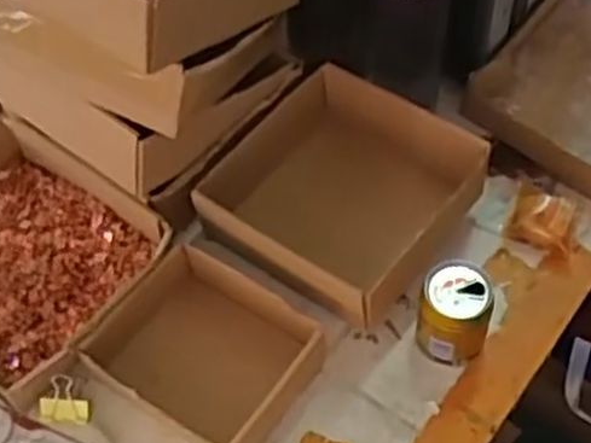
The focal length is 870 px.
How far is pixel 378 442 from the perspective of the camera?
728mm

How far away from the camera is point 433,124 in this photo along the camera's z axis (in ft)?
2.668

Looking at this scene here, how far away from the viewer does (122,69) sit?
27.94 inches

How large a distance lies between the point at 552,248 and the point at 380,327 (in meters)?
0.184

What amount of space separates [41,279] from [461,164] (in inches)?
15.41

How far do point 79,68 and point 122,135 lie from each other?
0.062 meters

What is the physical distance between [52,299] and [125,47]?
238 millimetres

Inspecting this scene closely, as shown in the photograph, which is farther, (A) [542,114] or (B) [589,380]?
(B) [589,380]

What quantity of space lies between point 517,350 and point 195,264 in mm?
301

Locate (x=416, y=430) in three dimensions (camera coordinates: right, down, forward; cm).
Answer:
(10.5, 18.1, 73.4)

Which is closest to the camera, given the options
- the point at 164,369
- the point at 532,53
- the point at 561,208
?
the point at 164,369

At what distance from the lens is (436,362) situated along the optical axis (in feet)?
2.505

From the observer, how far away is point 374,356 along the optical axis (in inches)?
30.69

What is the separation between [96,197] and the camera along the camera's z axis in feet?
2.738

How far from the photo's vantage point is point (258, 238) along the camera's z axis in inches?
30.31

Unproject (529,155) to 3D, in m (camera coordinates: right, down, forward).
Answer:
(0.239, -0.068, 0.865)

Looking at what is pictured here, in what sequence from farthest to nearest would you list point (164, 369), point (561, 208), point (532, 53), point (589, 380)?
point (589, 380) > point (532, 53) > point (561, 208) > point (164, 369)

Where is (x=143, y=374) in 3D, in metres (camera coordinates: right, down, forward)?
(-0.121, 0.125, 0.710)

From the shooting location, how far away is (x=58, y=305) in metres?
0.784

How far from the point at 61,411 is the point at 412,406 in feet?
0.970

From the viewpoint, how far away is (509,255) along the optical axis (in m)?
0.829

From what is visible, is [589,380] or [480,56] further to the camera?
[589,380]
